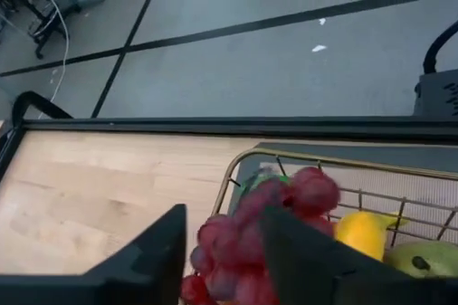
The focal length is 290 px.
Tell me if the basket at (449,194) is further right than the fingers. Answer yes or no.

yes

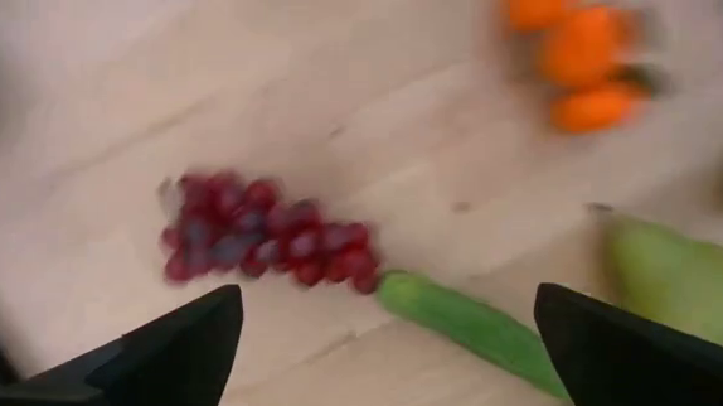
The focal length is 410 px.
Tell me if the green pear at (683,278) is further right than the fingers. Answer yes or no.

yes

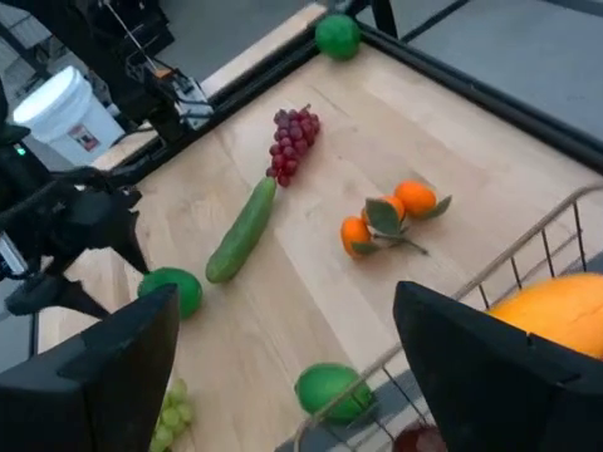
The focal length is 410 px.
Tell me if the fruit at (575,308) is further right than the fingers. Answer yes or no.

yes

